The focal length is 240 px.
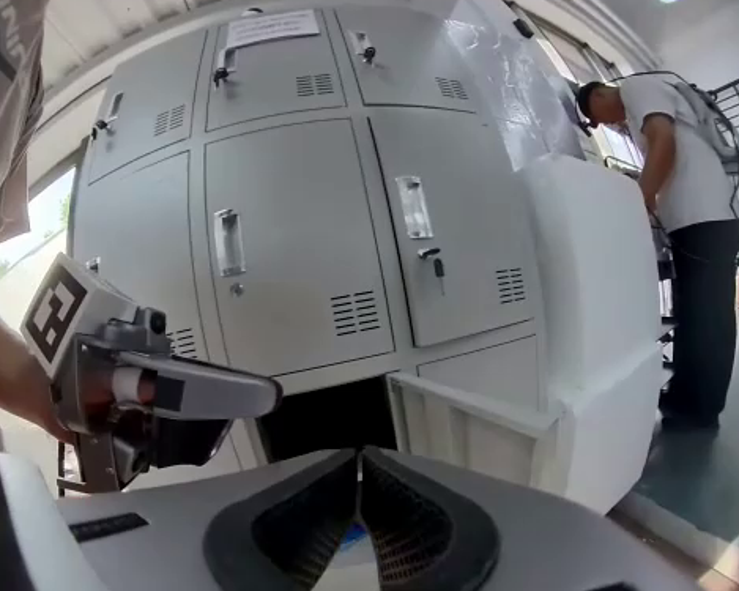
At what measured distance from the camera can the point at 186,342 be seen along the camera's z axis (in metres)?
0.309

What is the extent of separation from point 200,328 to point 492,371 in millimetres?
491

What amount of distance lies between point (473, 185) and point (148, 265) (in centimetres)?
57.3

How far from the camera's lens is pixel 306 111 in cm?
37.5

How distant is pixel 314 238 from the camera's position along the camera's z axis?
0.357 meters

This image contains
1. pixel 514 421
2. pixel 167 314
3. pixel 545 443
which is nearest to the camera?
pixel 545 443

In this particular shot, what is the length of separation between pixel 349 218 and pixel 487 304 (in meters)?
0.268

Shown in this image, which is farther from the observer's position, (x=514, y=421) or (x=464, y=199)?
(x=464, y=199)

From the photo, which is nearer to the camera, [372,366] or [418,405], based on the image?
[418,405]

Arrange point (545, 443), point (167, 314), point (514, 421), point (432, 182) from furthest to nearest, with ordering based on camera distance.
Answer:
point (432, 182) > point (167, 314) > point (514, 421) > point (545, 443)

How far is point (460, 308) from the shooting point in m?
0.372

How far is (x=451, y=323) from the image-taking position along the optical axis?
0.366m

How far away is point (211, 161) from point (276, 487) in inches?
18.54

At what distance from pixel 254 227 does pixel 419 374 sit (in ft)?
1.137

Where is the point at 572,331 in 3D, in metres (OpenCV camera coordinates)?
(0.410, 0.060, 0.396)

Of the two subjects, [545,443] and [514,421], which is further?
[514,421]

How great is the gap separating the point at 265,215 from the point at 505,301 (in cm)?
42.3

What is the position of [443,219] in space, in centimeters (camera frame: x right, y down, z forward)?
(12.1, -12.6, 38.2)

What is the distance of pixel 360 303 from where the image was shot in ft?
1.176

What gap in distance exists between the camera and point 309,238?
35.6cm

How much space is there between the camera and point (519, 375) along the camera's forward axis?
15.50 inches

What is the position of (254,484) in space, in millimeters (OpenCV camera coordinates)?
(-38, 61, 59)

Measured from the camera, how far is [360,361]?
35.0 cm
